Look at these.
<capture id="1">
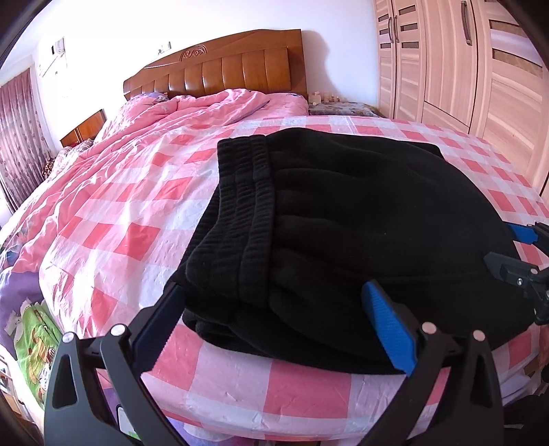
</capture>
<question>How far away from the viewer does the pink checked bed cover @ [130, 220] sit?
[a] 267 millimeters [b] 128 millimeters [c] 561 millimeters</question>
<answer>a</answer>
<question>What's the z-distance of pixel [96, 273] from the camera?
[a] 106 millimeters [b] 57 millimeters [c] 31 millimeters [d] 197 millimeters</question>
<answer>d</answer>
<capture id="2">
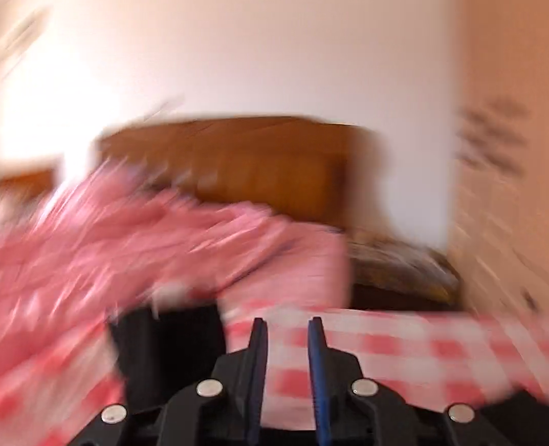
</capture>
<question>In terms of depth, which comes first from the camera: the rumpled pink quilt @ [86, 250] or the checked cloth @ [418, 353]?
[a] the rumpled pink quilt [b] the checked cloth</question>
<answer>b</answer>
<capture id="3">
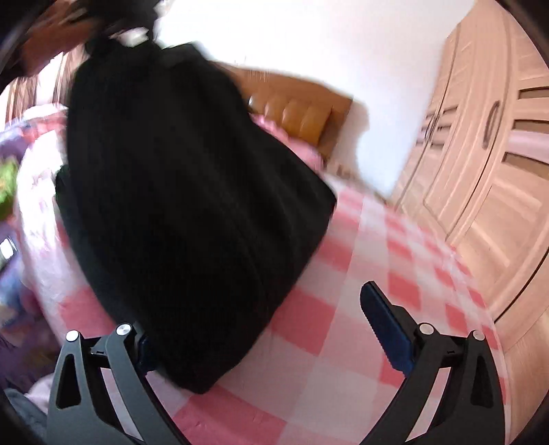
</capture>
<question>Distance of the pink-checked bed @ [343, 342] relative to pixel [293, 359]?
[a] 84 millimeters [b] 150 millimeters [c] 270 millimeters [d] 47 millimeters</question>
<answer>d</answer>
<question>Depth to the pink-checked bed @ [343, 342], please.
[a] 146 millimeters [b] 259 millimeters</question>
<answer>a</answer>
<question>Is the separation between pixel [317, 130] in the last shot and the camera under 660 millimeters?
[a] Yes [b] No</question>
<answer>b</answer>
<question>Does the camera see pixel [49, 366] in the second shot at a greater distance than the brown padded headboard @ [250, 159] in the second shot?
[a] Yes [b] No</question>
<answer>b</answer>
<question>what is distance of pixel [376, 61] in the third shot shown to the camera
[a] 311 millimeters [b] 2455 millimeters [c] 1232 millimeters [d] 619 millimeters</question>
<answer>c</answer>
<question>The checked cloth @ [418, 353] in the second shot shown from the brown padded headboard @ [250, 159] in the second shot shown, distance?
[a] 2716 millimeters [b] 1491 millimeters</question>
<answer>b</answer>
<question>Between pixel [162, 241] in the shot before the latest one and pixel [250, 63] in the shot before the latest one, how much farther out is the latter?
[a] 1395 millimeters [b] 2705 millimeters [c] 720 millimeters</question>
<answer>c</answer>
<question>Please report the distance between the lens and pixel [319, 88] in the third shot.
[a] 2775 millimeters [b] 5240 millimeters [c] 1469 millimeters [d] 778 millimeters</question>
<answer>c</answer>
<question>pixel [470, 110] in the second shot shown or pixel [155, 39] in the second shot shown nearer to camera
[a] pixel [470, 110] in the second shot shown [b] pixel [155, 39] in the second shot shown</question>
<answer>a</answer>
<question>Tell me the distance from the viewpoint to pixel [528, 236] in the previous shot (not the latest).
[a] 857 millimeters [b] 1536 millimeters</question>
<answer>a</answer>
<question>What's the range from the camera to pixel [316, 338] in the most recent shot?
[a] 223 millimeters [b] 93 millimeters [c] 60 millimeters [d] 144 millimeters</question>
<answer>d</answer>
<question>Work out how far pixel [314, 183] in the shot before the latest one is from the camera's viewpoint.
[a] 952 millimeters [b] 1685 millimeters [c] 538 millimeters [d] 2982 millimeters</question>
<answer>b</answer>
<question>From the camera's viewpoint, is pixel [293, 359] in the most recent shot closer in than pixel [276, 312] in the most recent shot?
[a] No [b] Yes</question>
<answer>b</answer>
